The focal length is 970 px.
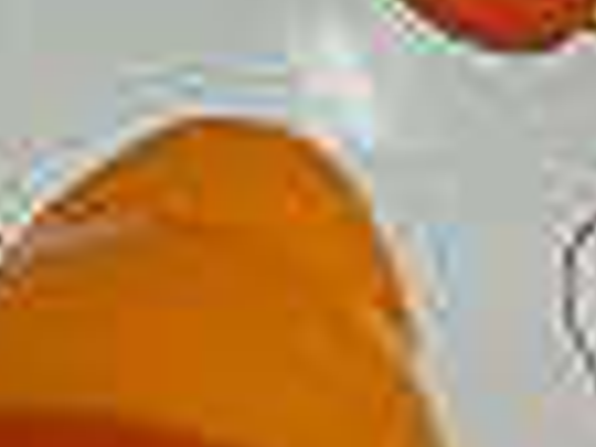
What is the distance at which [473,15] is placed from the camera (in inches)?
19.13

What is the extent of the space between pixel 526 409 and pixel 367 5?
202 mm

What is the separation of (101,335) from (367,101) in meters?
0.34

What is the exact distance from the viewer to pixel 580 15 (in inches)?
20.24

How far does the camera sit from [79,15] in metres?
0.39

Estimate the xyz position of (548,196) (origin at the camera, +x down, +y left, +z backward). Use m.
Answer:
(-0.013, -0.115, -0.456)

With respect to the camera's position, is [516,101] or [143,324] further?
[516,101]

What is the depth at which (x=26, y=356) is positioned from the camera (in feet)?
0.33

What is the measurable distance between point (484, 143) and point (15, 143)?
218mm

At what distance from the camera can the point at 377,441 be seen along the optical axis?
0.11m

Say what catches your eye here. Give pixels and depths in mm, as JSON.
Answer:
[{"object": "orange bowl", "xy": [154, 399], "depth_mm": 96}]

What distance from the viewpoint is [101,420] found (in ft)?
0.32

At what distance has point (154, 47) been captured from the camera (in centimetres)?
39.7

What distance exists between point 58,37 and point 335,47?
131 millimetres

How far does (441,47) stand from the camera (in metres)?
0.48

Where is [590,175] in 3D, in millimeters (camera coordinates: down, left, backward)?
(-24, -141, -475)
